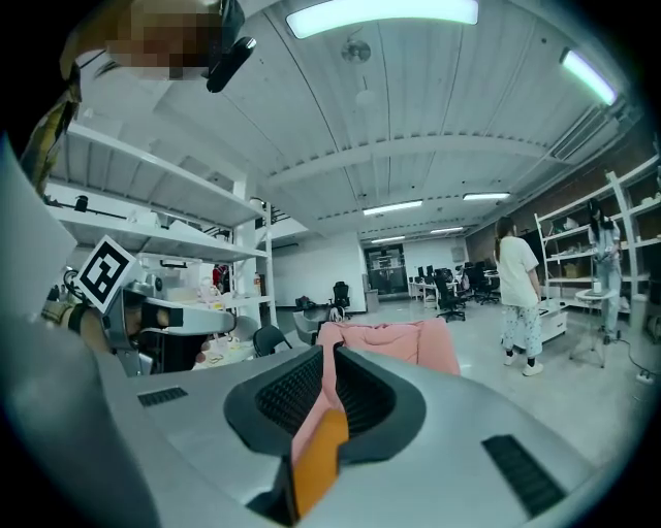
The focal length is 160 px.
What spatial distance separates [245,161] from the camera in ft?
5.76

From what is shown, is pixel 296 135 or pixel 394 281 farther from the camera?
pixel 394 281

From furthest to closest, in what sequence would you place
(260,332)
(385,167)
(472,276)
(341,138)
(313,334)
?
1. (472,276)
2. (385,167)
3. (341,138)
4. (313,334)
5. (260,332)

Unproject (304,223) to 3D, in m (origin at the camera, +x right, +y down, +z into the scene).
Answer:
(-0.672, -1.124, 3.723)

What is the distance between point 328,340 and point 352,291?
423.3cm

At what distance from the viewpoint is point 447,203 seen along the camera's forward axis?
3.51 m

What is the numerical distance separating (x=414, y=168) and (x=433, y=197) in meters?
1.46

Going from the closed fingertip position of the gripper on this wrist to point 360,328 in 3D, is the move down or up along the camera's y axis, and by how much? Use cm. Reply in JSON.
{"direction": "down", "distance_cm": 26.1}

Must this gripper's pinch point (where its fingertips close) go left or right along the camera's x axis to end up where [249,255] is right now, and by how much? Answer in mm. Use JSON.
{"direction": "left", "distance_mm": 745}

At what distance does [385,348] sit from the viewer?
663 millimetres

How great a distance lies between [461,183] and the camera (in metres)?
2.57

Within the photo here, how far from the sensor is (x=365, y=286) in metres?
5.00

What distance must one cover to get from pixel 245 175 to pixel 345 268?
12.494 ft

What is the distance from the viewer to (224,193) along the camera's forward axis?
1025 mm

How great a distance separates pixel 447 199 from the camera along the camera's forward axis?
3.27 m

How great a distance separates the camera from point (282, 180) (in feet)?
7.21

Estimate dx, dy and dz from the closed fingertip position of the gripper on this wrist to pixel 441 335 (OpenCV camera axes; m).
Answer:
(0.480, 0.235, 0.451)

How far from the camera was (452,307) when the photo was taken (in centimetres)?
307.1

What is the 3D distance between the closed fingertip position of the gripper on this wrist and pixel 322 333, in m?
0.75

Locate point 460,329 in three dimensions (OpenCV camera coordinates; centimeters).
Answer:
(237.2, 112.1, 228.3)

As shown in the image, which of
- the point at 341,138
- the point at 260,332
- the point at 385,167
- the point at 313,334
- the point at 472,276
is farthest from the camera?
the point at 472,276

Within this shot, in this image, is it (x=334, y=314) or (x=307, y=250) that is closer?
(x=334, y=314)

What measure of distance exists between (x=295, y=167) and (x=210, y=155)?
3.948 ft

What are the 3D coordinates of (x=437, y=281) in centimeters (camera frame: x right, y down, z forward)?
(235.9, 27.3, 307.8)

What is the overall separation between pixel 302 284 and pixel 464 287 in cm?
505.7

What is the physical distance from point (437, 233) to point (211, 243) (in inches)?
244.24
